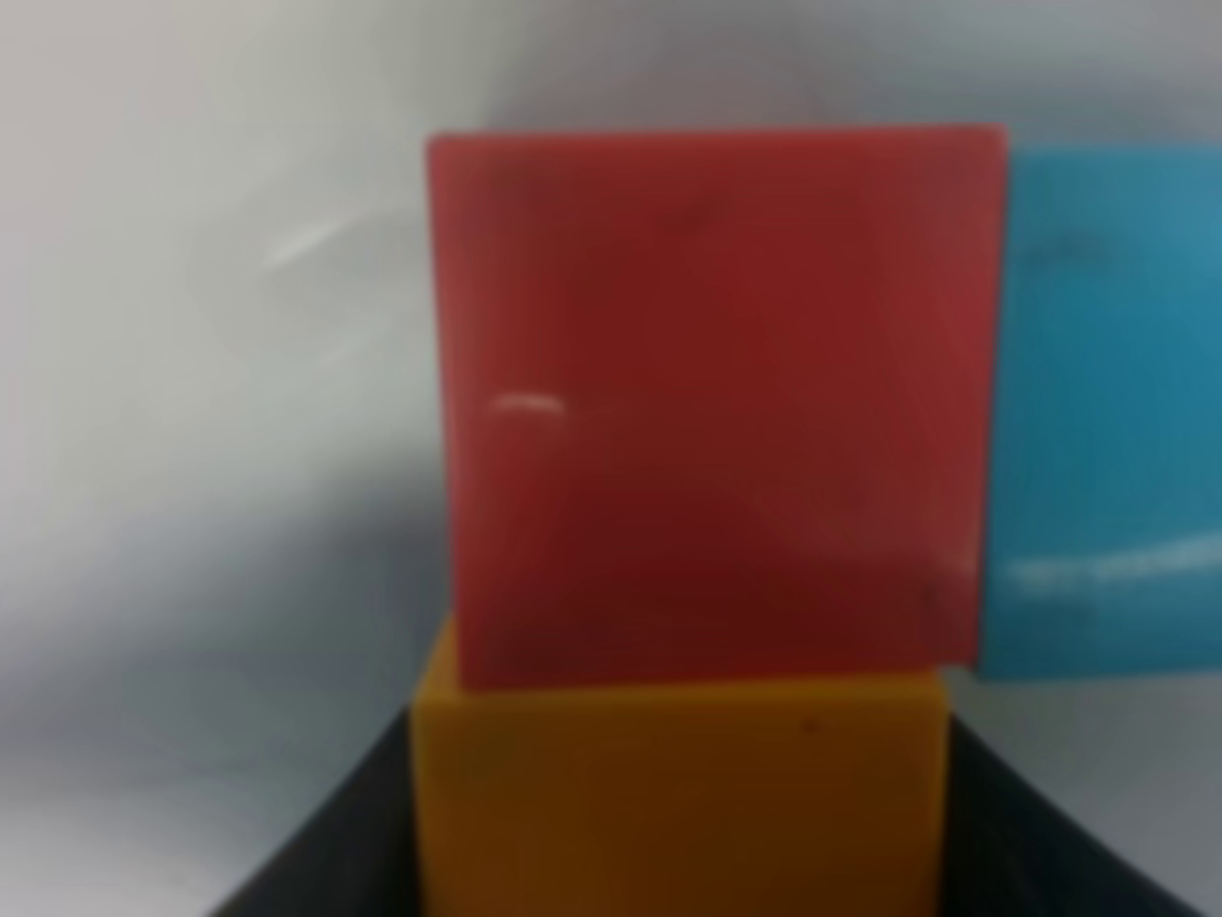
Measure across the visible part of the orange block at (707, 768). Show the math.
True size ≈ 4.3 cm
Edges: (413, 768), (946, 768)
Size in pixels = 946 − 413 = 533 px
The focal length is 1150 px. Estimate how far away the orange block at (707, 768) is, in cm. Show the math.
Distance from the camera = focal length × true size / size in pixels = 1150 × 4.3 / 533 = 9.3 cm
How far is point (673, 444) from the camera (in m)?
0.088
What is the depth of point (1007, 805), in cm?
9.1
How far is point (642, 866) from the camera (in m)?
0.093
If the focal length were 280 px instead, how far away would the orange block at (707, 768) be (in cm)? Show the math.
Distance from the camera = focal length × true size / size in pixels = 280 × 4.3 / 533 = 2.3 cm
